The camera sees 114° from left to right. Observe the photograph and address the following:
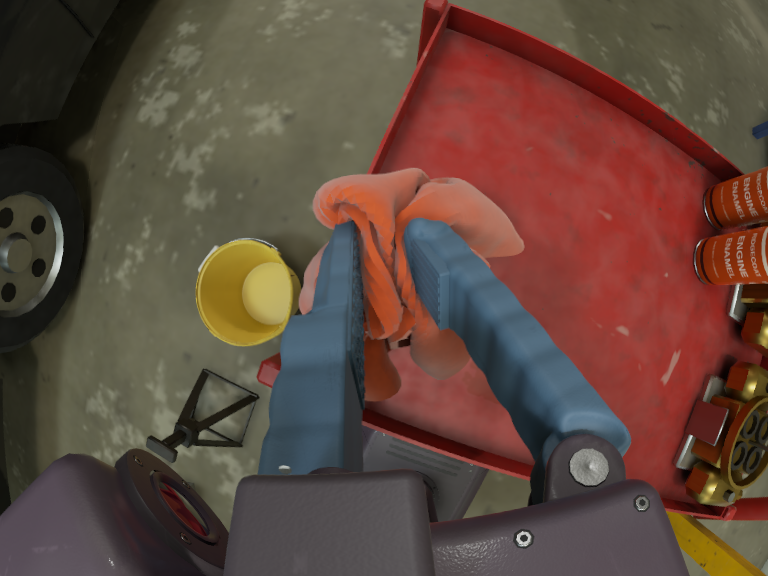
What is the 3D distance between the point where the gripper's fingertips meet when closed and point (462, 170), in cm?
25.8

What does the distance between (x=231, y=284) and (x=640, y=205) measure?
3.573 ft

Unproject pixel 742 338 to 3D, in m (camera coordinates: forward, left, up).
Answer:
(0.403, -0.546, -0.077)

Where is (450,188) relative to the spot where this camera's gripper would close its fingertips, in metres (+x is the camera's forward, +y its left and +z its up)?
(0.013, -0.051, 0.037)

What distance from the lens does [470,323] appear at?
14.4cm

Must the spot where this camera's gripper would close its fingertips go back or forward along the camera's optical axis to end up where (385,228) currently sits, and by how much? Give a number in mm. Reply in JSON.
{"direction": "back", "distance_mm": 30}

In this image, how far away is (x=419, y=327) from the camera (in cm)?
19.8

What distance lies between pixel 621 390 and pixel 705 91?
1.832 metres

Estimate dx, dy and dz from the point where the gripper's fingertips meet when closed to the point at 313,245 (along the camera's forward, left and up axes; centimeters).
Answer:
(101.8, 21.4, 11.6)

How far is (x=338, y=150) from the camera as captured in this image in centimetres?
122.6

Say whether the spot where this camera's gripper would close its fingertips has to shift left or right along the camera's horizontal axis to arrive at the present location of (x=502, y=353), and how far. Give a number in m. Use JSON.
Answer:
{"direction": "right", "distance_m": 0.051}

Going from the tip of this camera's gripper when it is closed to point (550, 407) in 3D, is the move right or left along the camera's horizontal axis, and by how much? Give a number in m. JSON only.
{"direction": "right", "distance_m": 0.059}

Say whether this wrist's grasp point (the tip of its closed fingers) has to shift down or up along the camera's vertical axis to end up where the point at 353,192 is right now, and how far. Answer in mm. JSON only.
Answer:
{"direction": "up", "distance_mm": 22}

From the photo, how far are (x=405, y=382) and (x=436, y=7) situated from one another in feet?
1.418

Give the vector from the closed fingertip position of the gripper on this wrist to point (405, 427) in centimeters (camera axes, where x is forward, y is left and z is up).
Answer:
(19.0, -3.6, -16.9)

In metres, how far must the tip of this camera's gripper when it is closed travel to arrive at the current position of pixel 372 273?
0.031

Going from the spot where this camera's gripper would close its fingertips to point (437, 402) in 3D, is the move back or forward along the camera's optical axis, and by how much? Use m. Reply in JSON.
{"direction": "forward", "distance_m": 0.205}

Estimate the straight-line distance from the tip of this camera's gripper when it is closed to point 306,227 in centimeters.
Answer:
106.2

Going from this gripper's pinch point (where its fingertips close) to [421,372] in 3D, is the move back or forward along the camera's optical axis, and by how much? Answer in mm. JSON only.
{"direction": "forward", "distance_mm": 206}

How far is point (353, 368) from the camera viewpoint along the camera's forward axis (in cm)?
12.6
